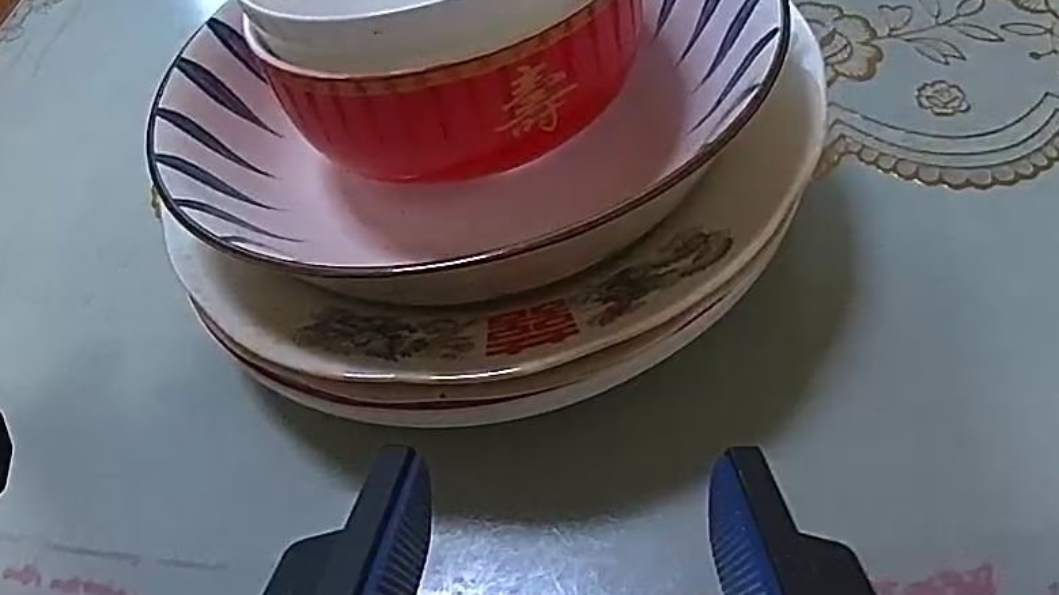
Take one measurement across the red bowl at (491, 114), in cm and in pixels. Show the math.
Actual size ~ 9.3 cm
Opposite edges: (289, 118), (640, 35)
Apparent size = sqrt((640 - 289)**2 + (118 - 35)**2) = 361 px
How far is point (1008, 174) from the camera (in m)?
0.255
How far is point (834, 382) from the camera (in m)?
0.216
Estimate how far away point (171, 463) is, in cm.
22.6
